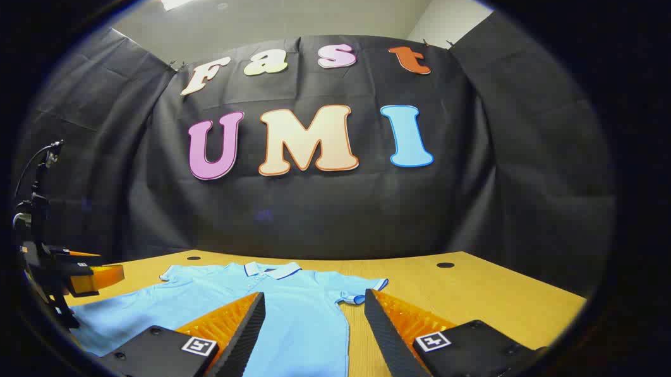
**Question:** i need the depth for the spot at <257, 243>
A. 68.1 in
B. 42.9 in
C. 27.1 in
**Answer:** C

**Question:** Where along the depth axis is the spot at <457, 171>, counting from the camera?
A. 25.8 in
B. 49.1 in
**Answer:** A

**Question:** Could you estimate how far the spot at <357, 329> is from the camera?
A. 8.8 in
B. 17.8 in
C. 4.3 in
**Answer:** A

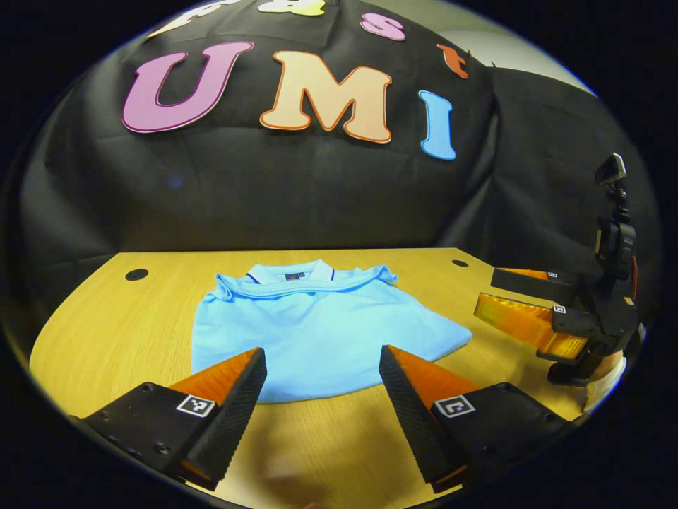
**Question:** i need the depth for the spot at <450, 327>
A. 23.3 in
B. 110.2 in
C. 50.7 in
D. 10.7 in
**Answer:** D

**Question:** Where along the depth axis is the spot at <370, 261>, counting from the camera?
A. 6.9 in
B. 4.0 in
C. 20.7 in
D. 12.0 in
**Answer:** C

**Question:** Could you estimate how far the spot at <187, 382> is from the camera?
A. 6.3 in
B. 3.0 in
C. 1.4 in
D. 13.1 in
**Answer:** B

